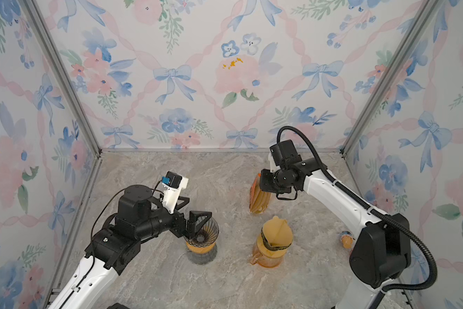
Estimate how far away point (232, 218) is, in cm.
101.6
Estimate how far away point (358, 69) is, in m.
0.981
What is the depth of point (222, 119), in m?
1.163
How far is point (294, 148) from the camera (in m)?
0.722
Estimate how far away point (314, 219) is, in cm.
101.3
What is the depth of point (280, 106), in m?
1.117
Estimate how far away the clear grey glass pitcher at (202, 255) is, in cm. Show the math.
Real span ≈ 9.6 cm
Opposite edges: (188, 257), (216, 253)
Span in pixels = √((216 − 188)² + (257 − 253)²) = 28 px
Focal length ≈ 260 px
Depth = focal length × real span ÷ span in pixels = 260 × 9.6 ÷ 28 = 89.1 cm
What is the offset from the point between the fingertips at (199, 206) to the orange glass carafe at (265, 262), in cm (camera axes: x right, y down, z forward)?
22.1, 21.2, 19.7
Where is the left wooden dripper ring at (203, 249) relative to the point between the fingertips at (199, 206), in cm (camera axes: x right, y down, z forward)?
1.1, 14.8, 11.8
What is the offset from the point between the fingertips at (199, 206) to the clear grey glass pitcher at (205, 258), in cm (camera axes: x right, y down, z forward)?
1.6, 18.8, 16.5
